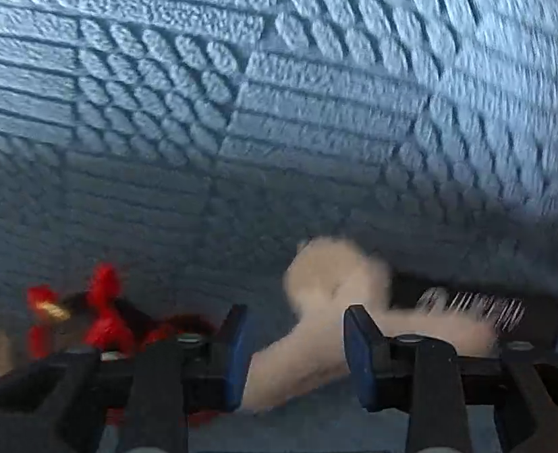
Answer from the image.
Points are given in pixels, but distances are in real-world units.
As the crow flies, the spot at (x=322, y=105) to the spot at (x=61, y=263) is 171 millimeters.
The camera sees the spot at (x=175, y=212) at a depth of 213 millimeters.
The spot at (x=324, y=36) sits 142 millimeters from the camera.
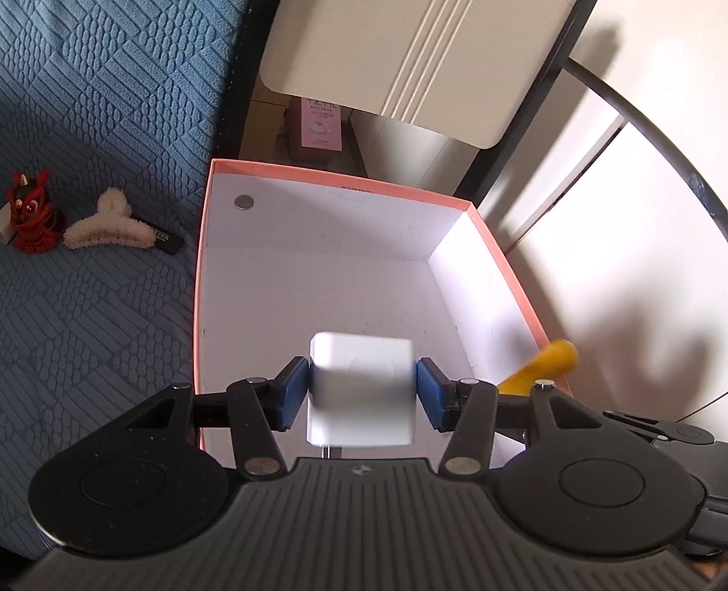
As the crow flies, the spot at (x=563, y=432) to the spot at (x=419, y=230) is 381 millimeters.
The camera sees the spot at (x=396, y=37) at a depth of 260 millimeters.
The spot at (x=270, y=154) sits 1035 millimeters from the camera.
